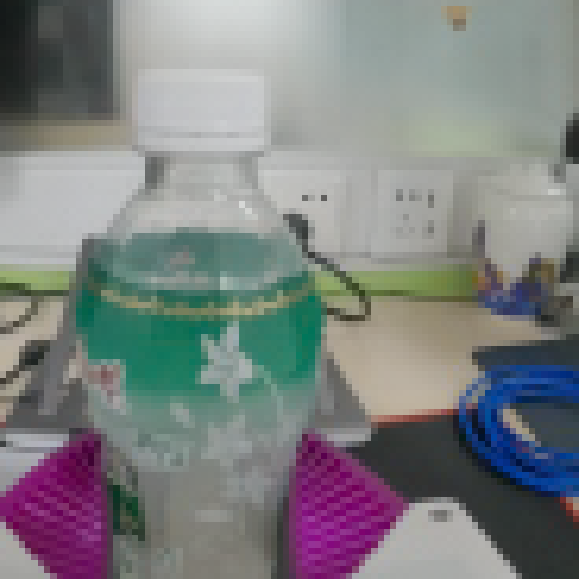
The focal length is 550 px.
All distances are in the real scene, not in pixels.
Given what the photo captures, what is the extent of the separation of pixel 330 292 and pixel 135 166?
22.6 cm

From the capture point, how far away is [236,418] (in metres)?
0.109

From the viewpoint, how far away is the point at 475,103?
54.0 centimetres

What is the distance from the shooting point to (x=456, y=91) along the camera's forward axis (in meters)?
0.532

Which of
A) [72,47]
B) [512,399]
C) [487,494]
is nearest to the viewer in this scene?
[487,494]

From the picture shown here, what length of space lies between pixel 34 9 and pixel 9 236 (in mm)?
228

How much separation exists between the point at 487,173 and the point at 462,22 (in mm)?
158

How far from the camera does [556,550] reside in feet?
0.798

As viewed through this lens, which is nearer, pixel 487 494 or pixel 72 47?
pixel 487 494

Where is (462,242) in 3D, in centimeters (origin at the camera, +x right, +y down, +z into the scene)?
(18.3, -4.4, 55.8)

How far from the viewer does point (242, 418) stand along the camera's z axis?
4.32 inches

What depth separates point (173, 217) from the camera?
108mm

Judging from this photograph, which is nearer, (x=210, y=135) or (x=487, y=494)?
(x=210, y=135)

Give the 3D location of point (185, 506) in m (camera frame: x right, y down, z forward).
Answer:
(-0.022, 0.051, 0.119)

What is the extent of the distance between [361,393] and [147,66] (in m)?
0.351

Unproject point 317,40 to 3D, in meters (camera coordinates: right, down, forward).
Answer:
(0.034, -0.236, 0.493)

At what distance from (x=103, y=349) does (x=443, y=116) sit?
1.682 feet

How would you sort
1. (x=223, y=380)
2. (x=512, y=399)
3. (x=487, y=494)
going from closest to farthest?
(x=223, y=380), (x=487, y=494), (x=512, y=399)

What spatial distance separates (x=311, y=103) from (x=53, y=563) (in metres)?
0.493

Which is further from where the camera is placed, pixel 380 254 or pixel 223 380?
pixel 380 254

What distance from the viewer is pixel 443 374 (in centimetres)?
43.0

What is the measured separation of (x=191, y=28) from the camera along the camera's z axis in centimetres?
47.1

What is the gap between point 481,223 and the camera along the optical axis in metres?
0.486
